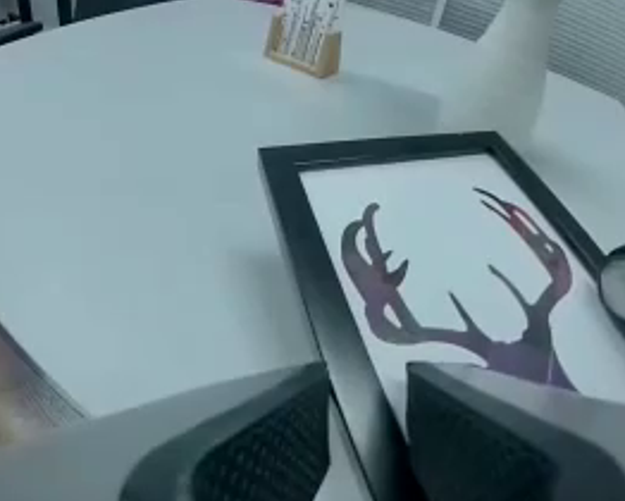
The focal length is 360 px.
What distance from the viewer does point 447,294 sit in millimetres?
138

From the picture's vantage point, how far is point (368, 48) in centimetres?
55.9

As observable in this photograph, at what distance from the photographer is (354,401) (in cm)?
12.2

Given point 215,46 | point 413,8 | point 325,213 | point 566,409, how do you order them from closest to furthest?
point 566,409
point 325,213
point 215,46
point 413,8

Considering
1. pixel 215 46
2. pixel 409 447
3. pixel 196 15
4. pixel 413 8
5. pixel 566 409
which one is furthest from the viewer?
pixel 413 8

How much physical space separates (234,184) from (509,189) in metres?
0.20

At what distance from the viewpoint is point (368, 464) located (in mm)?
115

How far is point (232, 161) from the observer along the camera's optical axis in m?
0.29

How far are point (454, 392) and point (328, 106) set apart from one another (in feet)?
1.17

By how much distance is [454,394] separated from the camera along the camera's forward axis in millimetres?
91

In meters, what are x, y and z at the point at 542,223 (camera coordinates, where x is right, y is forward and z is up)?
(0.116, 0.159, 0.011)

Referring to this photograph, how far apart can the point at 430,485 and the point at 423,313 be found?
0.198ft

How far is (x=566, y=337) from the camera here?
13.4 centimetres

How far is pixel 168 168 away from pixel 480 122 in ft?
0.92

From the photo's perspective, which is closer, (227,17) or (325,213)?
(325,213)

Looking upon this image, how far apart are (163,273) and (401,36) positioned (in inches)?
27.57

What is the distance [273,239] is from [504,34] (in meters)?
0.26

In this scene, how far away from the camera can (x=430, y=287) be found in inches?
5.48

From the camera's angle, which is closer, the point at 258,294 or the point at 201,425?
the point at 201,425

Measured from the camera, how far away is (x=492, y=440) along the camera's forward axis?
7.3 centimetres

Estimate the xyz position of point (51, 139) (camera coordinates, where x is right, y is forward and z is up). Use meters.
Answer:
(-0.238, 0.284, 0.089)

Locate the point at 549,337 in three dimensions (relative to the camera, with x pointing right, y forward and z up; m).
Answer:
(0.098, 0.133, -0.041)

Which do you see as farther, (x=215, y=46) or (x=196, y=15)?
(x=196, y=15)
